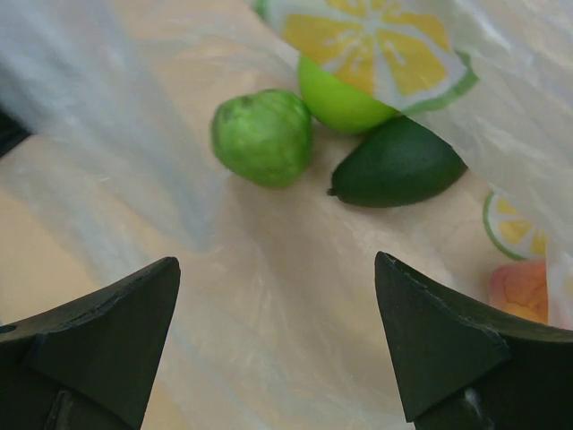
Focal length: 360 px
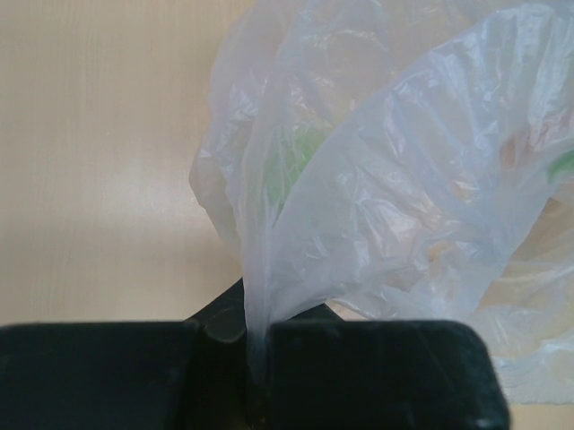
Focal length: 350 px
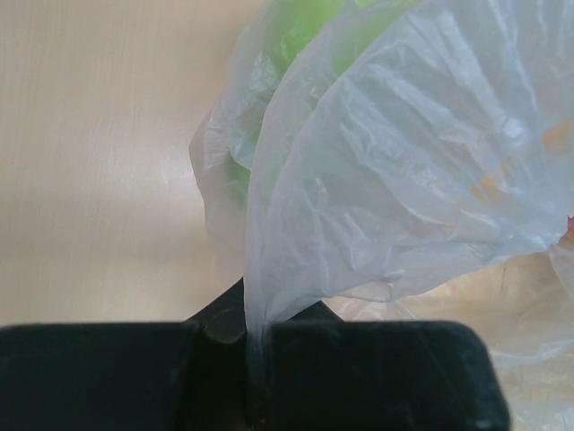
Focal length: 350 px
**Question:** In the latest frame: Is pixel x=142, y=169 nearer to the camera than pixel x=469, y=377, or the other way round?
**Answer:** Pixel x=469, y=377.

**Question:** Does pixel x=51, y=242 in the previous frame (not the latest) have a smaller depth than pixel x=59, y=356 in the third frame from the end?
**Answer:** No.

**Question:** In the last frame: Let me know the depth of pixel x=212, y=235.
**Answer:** 0.248 m.

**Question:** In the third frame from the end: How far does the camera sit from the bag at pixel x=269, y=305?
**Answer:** 0.287 m.

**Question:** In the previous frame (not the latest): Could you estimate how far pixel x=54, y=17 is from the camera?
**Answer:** 0.255 m.

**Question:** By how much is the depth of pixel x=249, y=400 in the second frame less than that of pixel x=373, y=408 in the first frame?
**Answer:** 0.185 m.

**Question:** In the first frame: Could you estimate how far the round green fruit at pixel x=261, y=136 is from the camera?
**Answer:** 0.225 m.

